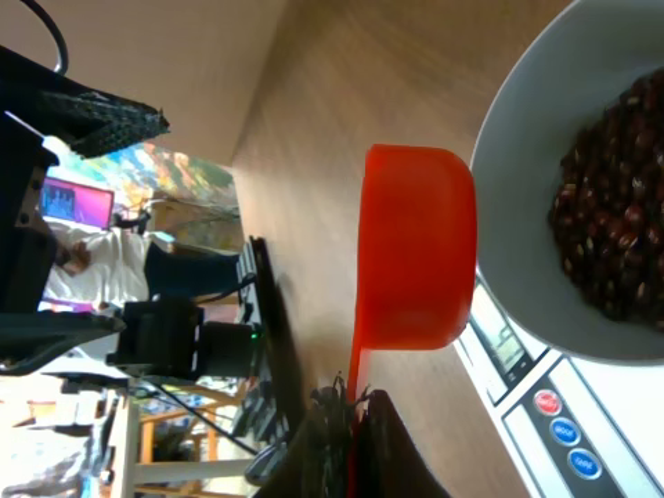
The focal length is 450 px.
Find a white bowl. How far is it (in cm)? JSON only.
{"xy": [612, 39], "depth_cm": 15.5}
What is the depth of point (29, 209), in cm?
23.3
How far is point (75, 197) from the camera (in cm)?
219.8
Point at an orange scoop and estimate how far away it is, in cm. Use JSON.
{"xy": [418, 192], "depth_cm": 10.3}
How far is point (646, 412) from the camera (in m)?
0.17
